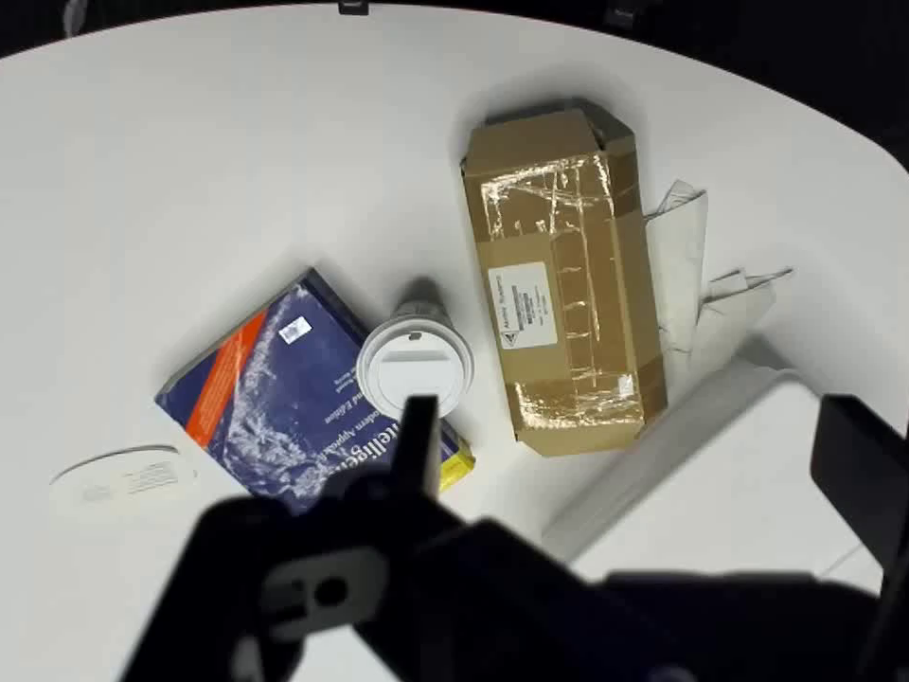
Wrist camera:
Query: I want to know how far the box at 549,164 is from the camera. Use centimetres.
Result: It's 55.9 cm away.
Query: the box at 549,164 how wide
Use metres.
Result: Probably around 0.143 m.
